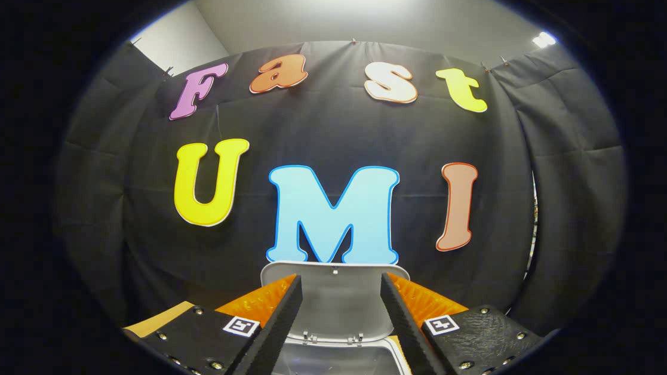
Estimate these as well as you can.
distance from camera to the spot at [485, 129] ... 48.8 cm
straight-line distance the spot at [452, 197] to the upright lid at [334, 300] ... 44.9 cm
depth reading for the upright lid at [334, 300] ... 20.3 cm
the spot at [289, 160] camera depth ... 48.5 cm
